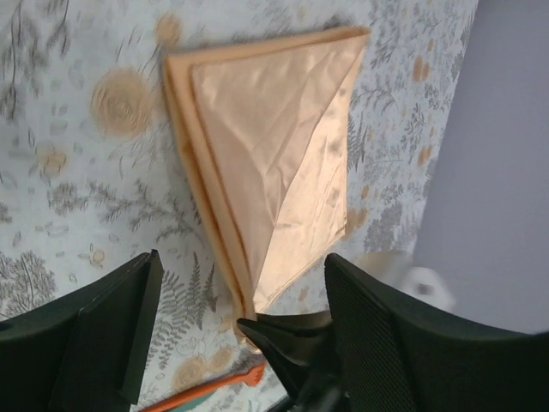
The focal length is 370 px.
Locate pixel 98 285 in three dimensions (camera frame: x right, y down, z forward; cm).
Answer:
(-5.0, 2.3, 10.0)

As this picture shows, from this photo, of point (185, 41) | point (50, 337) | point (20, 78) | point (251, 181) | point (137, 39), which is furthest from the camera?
point (251, 181)

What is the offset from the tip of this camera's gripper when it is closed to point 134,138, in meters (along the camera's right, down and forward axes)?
(-0.072, -0.062, 0.073)

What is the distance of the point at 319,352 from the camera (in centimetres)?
21.9

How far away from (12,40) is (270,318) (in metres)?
0.242

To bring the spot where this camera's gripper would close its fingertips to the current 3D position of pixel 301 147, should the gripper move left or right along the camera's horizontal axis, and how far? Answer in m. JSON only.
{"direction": "right", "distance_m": 0.040}

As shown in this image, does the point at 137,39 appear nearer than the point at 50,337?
No

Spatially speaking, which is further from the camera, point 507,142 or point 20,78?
point 507,142

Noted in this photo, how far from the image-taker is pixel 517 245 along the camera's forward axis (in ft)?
2.559

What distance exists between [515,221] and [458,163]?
16.0 cm

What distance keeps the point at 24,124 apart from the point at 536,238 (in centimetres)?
87.3

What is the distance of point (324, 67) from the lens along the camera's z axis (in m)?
0.353

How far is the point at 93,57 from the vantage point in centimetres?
18.9

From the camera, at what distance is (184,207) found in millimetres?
268

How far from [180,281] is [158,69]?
0.155 m

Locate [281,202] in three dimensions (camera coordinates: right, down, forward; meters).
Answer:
(0.006, -0.004, 0.367)

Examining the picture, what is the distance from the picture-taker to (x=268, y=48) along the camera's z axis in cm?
29.1

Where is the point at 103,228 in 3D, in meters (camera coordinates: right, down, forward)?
(-0.105, 0.014, 0.218)

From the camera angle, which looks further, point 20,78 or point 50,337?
point 20,78

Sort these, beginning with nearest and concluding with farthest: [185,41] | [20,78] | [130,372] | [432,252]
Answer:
1. [130,372]
2. [20,78]
3. [185,41]
4. [432,252]

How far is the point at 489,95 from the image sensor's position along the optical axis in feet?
2.582

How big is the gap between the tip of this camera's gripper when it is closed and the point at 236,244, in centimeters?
16.4

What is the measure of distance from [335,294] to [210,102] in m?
0.176

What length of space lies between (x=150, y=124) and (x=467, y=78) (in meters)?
0.784

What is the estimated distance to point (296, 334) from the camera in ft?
0.853

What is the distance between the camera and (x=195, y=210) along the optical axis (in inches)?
10.90

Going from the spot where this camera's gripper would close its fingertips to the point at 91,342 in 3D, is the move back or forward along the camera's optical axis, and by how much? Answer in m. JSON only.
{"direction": "back", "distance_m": 0.067}
